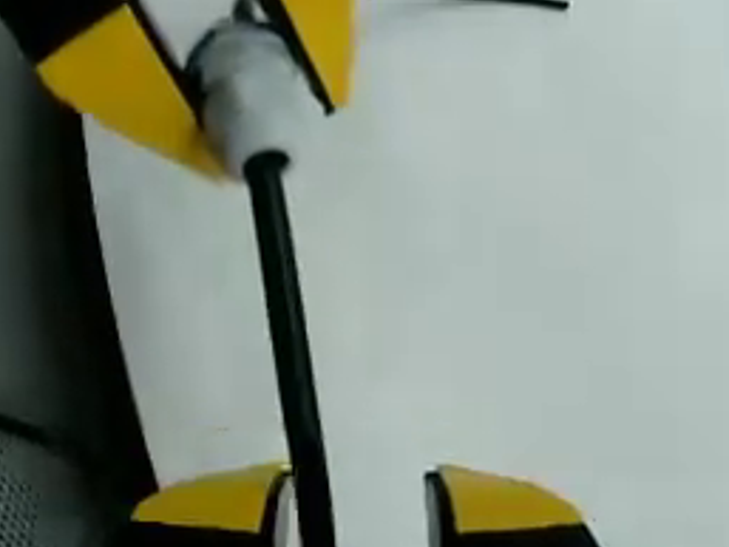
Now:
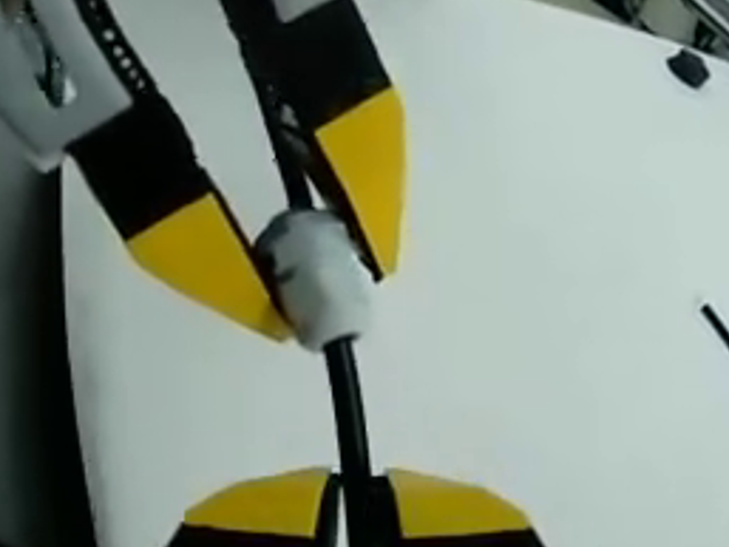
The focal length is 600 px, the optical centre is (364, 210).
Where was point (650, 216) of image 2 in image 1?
[708, 34]
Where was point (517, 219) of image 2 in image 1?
[569, 34]
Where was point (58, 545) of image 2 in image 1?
[97, 428]
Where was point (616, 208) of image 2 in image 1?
[672, 24]
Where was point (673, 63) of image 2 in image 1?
out of view
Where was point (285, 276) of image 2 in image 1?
moved
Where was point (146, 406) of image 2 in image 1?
[180, 261]
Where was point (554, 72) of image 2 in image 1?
out of view
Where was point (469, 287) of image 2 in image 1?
[523, 105]
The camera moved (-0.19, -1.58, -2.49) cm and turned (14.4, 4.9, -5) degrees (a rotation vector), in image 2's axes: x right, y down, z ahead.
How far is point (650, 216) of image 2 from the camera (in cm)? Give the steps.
Same point in image 1: (708, 34)
Lens distortion: too large to triangulate
Estimated depth: about 47.9 cm
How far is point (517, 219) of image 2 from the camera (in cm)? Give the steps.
Same point in image 1: (569, 34)
Lens distortion: too large to triangulate
Estimated depth: about 40.5 cm
